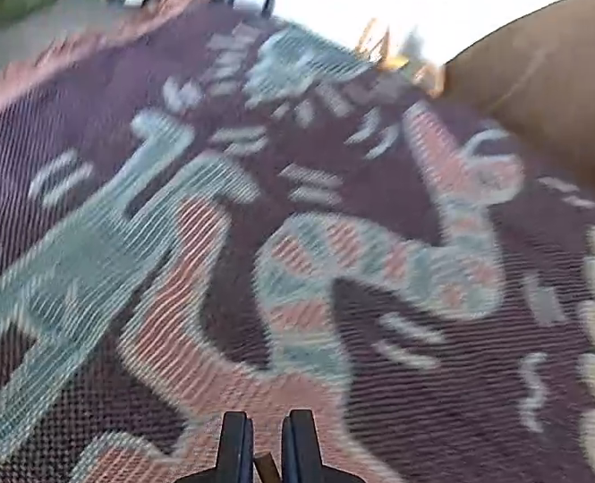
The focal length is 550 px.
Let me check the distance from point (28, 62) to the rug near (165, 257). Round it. 0.20m
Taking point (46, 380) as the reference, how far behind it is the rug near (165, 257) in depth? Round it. 0.06m
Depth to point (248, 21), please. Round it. 0.44m
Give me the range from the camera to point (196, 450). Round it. 0.20m
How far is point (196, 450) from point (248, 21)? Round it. 0.36m
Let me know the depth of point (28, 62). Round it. 0.34m
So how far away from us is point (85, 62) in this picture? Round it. 0.36m
